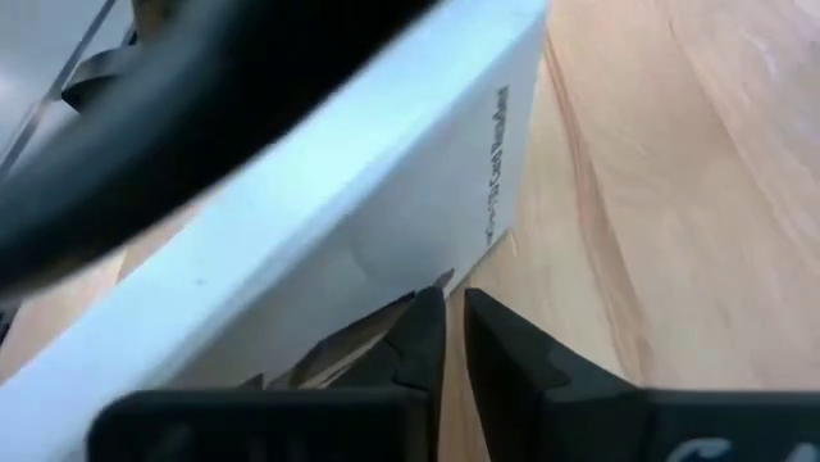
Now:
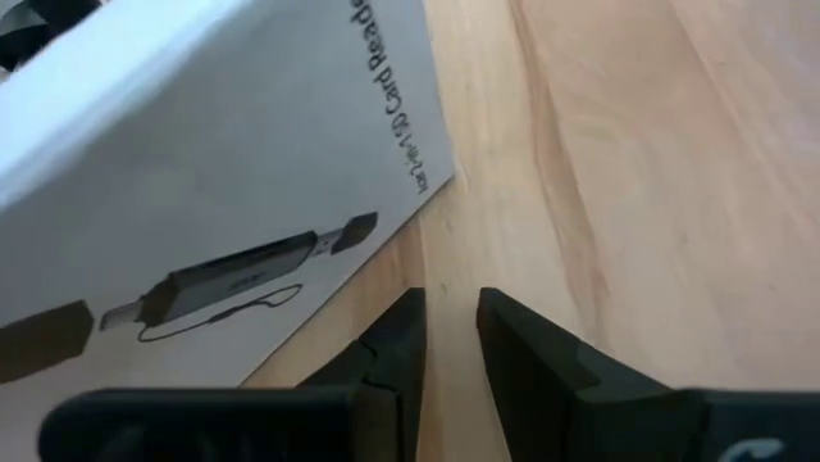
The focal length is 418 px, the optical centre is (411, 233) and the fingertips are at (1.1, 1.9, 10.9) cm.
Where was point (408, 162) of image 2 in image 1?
[487, 222]
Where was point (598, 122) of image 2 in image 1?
[640, 196]
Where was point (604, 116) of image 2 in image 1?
[645, 190]
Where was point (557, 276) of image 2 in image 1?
[602, 336]
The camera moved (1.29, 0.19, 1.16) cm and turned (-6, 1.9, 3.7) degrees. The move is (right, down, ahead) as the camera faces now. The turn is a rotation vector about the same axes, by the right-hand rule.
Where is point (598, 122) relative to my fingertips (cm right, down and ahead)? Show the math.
In image 1: (640, 196)
Lens distortion: small
Corrected for the turn = (640, 196) rotated by (6, -1.9, -3.7) degrees = (622, 138)
Disparity in x = 622 - 598 = 24 px
Pixels from centre = 622 - 411 = 211 px
Depth = (focal length · move right - pixels from centre · move ahead) / disparity = (418 · 1.29 - 211 · 1.16) / 24 = (539.22 - 244.76) / 24 = 294.46 / 24 = 12.3 cm
Right of the camera = (x - centre x) · depth / focal length = (598 - 411) · 12.3 / 418 = 5.5 cm
Down from the camera = (y - centre y) · depth / focal length = (122 - 233) · 12.3 / 418 = -3.3 cm
From the fingertips = (right, down, depth) - fingertips = (5.5, -3.3, 12.3) - (1.1, 1.9, 10.9) = (4.4, -5.2, 1.4) cm
If I closed now, would that point be between the fingertips? no
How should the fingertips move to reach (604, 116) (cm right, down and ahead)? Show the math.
In image 1: (645, 190)
Lens distortion: small
Corrected for the turn = (645, 190) rotated by (6, -1.9, -3.7) degrees = (627, 132)
Disparity in x = 627 - 604 = 23 px
Pixels from centre = 627 - 411 = 216 px
Depth = (focal length · move right - pixels from centre · move ahead) / disparity = (418 · 1.29 - 216 · 1.16) / 23 = (539.22 - 250.56) / 23 = 288.66 / 23 = 12.6 cm
Right of the camera = (x - centre x) · depth / focal length = (604 - 411) · 12.6 / 418 = 5.8 cm
Down from the camera = (y - centre y) · depth / focal length = (116 - 233) · 12.6 / 418 = -3.5 cm
From the fingertips = (right, down, depth) - fingertips = (5.8, -3.5, 12.6) - (1.1, 1.9, 10.9) = (4.7, -5.4, 1.7) cm
If I closed now, would that point be between the fingertips? no
